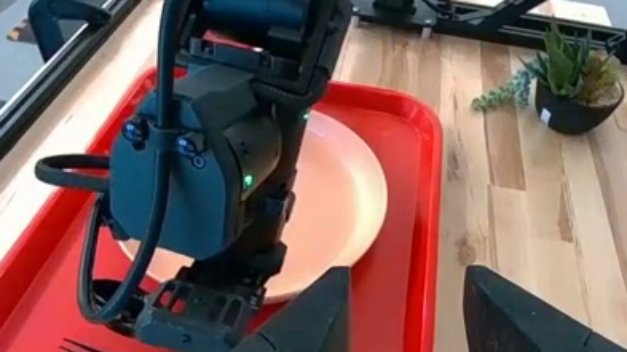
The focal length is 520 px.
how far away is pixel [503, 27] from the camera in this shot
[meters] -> 0.752 m.
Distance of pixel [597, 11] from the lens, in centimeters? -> 82.5 cm.
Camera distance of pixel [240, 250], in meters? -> 0.317 m.
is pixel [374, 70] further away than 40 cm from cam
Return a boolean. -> True
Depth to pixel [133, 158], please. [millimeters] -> 231 mm.
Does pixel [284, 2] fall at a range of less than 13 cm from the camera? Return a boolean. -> False
